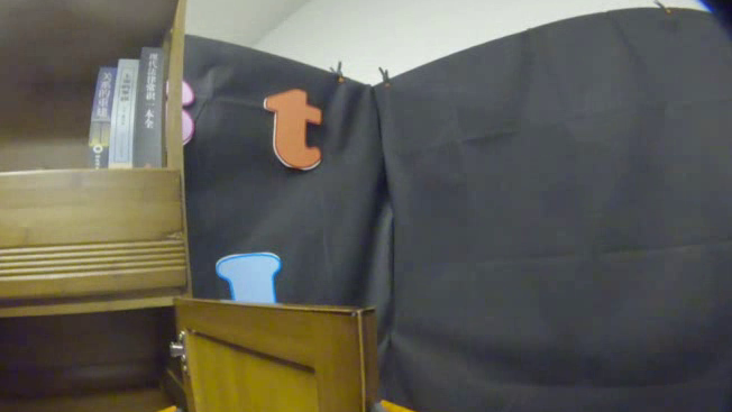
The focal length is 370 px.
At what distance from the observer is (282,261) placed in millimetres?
938

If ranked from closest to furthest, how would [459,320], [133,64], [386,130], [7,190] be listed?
1. [7,190]
2. [133,64]
3. [459,320]
4. [386,130]

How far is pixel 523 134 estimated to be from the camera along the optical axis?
89.6cm

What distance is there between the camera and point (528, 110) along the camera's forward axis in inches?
35.45

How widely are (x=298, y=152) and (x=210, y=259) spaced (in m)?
0.466

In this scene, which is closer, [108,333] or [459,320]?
[108,333]

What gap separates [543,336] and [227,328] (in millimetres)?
740

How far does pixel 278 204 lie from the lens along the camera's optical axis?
3.288 feet

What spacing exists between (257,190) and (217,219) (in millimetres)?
158

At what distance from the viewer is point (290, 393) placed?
0.549 ft

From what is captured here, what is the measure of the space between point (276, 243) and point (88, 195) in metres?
0.669

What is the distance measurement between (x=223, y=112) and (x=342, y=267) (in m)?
0.625

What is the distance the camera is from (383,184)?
123.6cm

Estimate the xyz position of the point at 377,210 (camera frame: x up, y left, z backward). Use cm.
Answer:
(-1.6, -3.9, -118.8)

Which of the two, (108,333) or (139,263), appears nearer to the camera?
(139,263)

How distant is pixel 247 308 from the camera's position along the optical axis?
0.200 m

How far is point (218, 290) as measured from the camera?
810 mm

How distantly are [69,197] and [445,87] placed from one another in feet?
3.726

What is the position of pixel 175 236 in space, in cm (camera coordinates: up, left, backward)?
(-3.3, 20.0, -34.4)

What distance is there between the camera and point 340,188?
3.733 ft

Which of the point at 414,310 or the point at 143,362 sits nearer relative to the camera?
the point at 143,362

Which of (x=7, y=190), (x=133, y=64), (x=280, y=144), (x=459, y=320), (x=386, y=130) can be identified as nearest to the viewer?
(x=7, y=190)

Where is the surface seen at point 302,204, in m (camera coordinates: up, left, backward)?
(0.004, 0.183, -1.042)
